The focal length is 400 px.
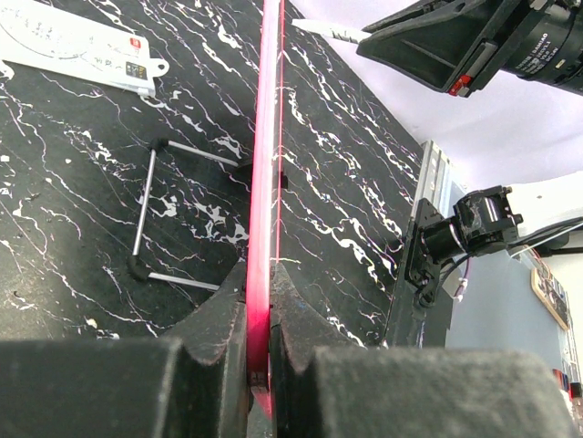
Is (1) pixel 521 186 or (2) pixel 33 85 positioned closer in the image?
(2) pixel 33 85

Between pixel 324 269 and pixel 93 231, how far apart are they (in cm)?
28.0

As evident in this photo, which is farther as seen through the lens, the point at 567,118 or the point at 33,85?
the point at 567,118

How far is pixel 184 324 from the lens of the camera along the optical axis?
0.279 ft

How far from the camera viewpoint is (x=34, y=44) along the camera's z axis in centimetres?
36.1

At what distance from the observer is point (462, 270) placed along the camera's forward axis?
73.5cm

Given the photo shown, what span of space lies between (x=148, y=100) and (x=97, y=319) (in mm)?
244

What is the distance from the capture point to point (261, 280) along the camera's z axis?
0.10m

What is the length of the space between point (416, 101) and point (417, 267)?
14.65 inches

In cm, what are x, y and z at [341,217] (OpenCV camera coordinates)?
(6.9, -0.2, 56.6)

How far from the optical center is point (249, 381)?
9.5cm

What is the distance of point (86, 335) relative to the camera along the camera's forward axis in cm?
29.6

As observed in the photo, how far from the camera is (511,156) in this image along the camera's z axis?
2.770 ft

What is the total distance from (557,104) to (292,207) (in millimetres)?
578

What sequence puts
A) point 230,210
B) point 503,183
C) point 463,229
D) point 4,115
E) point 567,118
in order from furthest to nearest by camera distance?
point 503,183 > point 567,118 > point 463,229 > point 230,210 > point 4,115

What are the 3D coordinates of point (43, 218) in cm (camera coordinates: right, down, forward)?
(-20.5, 0.0, 30.8)

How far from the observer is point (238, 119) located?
0.51 m
